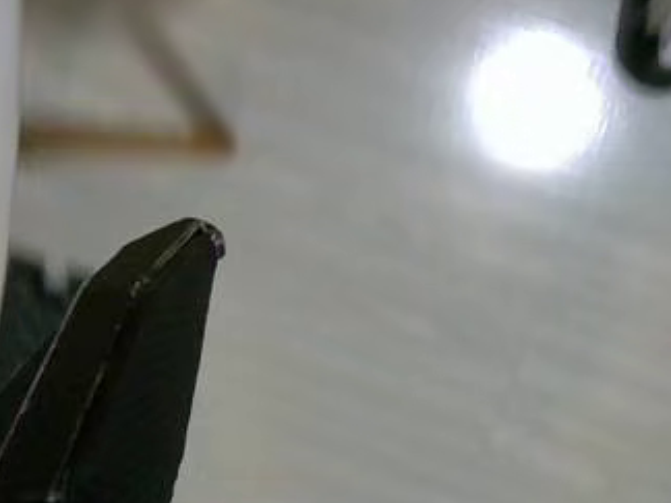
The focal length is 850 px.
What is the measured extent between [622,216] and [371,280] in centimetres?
20.5

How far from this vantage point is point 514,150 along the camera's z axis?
61.3 centimetres

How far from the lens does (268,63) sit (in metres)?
0.633

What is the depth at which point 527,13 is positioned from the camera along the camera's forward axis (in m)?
0.571

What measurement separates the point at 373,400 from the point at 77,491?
0.691 metres

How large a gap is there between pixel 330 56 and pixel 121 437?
0.563 m

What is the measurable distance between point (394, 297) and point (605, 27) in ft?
0.888

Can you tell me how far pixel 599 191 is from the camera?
1.994ft

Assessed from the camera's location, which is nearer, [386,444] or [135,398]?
[135,398]

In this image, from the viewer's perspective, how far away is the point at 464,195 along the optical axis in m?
0.638

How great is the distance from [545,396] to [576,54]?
0.934ft

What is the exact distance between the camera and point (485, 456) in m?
0.746

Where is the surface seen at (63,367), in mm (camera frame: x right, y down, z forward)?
(-24, 10, 79)

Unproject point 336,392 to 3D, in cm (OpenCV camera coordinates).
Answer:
(0.3, 12.2, 76.1)

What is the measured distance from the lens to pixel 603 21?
0.560 meters

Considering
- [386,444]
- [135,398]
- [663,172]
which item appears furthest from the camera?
[386,444]

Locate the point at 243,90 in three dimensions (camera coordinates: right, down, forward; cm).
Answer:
(-7.0, -12.4, 64.7)

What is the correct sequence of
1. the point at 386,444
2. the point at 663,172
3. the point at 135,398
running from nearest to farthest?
the point at 135,398 → the point at 663,172 → the point at 386,444

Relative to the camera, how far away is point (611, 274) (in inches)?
24.90

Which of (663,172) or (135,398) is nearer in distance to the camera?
(135,398)

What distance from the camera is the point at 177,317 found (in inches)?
3.75

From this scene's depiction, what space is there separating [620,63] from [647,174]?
0.084m

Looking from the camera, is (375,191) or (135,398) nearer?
(135,398)
